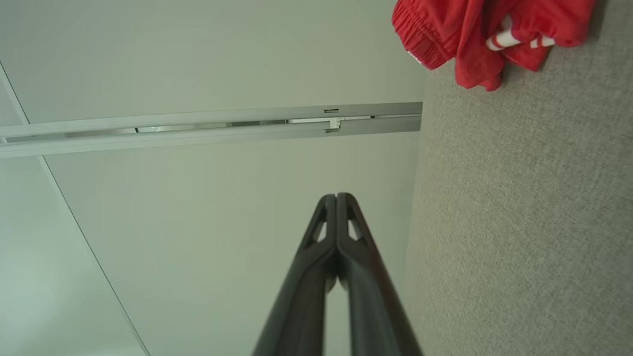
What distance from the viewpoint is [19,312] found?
2.467ft

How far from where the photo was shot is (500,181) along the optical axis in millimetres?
198

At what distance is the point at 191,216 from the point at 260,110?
0.28m

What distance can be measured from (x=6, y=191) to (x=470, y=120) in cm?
85.6

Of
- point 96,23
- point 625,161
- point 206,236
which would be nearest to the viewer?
point 625,161

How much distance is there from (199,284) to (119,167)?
1.073ft

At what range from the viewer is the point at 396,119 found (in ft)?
1.81

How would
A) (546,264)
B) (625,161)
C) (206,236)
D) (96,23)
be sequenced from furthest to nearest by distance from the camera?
1. (206,236)
2. (96,23)
3. (546,264)
4. (625,161)

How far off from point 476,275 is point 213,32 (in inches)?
19.93

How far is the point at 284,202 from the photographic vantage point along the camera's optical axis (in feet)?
2.08

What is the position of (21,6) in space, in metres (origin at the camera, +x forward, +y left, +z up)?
(0.474, 0.484, 0.281)

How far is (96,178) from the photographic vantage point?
60.1cm

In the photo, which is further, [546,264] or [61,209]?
[61,209]

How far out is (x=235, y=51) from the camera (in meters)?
0.50

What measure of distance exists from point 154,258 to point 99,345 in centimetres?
37.7

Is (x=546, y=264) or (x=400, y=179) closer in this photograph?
(x=546, y=264)

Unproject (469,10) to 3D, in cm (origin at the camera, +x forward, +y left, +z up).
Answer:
(14.5, -7.7, 8.4)

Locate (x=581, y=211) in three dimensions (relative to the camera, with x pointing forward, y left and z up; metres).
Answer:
(0.136, -0.128, -0.016)

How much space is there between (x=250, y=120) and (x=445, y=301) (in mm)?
428

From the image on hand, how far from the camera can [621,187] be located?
4.54 inches

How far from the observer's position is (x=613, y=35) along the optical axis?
4.49 inches

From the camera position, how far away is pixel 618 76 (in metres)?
0.11

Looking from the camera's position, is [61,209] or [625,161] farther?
[61,209]
